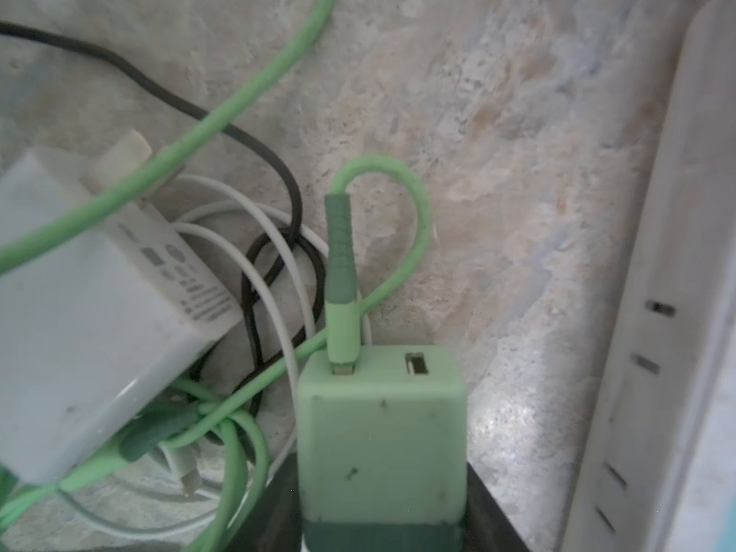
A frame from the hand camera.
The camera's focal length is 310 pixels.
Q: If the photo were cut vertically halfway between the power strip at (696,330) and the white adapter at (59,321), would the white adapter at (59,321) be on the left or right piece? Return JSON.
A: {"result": "left"}
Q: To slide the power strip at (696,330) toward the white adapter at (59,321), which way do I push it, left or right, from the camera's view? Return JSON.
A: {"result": "left"}
